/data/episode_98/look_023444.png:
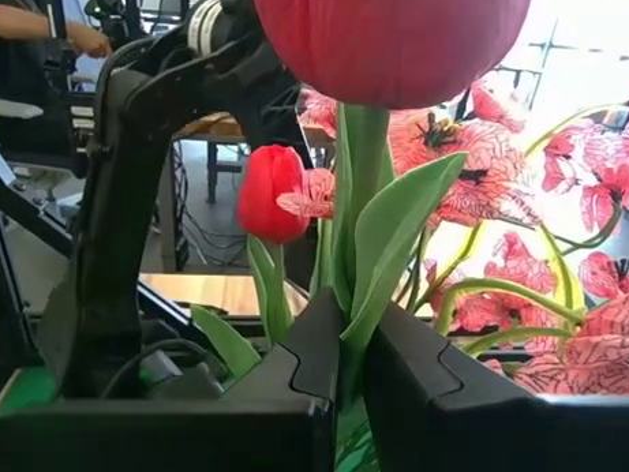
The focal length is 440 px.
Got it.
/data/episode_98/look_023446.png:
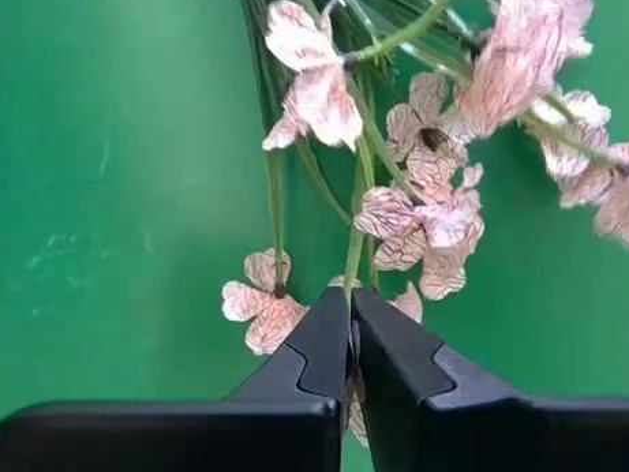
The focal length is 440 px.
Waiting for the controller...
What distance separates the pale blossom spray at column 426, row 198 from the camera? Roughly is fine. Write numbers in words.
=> Thirteen centimetres.
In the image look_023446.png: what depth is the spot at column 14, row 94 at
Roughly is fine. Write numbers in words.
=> Fifteen centimetres.
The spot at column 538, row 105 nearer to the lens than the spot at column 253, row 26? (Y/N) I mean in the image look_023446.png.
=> Y.
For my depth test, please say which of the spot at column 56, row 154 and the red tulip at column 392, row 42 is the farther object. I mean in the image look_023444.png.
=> The spot at column 56, row 154.
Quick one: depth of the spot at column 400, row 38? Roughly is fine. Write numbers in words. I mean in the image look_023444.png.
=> Seven centimetres.
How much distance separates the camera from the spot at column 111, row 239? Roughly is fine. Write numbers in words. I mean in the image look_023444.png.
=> Twenty-nine centimetres.
